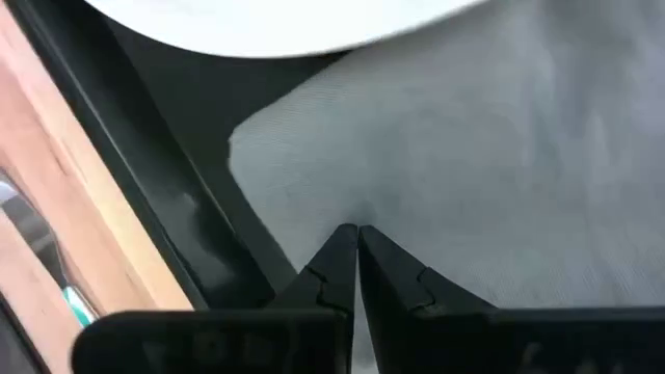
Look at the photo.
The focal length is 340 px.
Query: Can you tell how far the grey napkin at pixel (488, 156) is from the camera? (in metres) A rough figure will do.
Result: 0.10 m
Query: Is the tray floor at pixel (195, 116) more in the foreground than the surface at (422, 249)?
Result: no
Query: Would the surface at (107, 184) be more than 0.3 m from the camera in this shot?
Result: no
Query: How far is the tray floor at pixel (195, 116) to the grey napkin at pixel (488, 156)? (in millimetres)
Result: 108 mm
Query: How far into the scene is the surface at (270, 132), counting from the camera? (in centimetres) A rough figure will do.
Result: 12 cm
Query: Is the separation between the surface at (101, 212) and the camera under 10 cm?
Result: no
